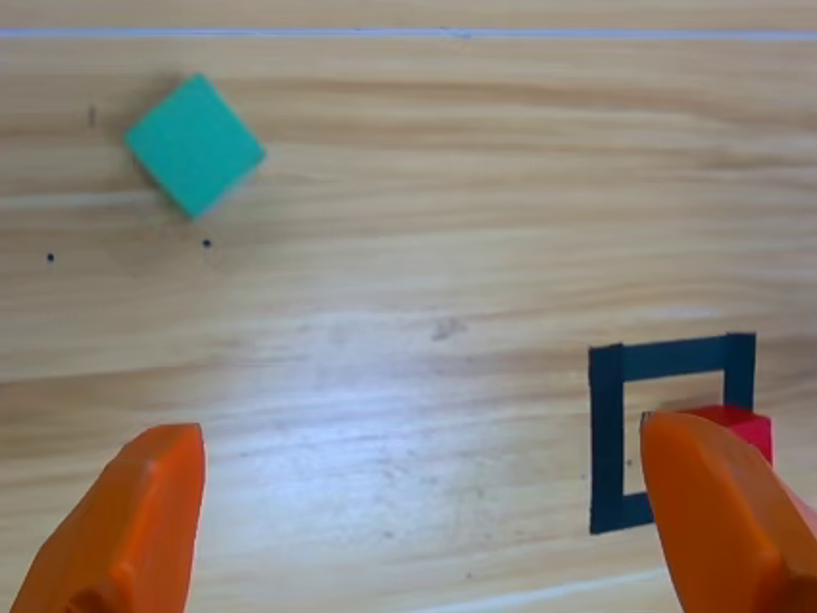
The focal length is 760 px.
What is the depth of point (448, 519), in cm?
39.2
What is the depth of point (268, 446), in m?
0.36
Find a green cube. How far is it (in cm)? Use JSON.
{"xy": [193, 143], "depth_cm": 29.4}
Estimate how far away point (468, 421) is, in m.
0.39
